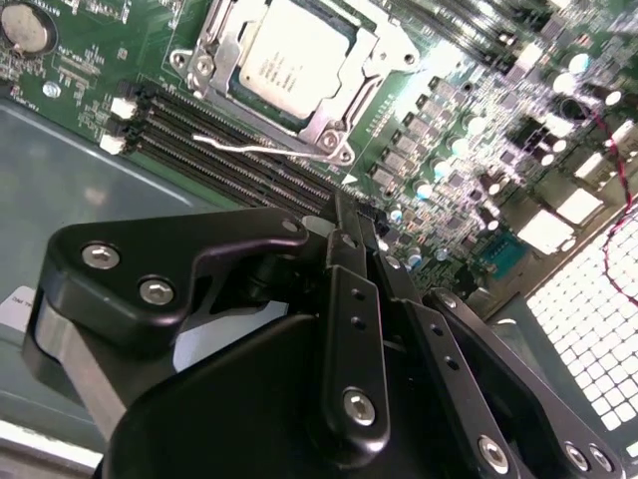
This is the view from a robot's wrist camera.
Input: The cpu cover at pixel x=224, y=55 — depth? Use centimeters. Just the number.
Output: 18.1
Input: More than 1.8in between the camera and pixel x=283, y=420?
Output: yes
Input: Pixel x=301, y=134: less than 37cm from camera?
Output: yes
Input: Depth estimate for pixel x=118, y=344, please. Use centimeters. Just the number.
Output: 6.8
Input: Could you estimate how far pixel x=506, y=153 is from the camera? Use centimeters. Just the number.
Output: 20.4
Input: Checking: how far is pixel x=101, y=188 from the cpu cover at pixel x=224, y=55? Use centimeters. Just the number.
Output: 8.8
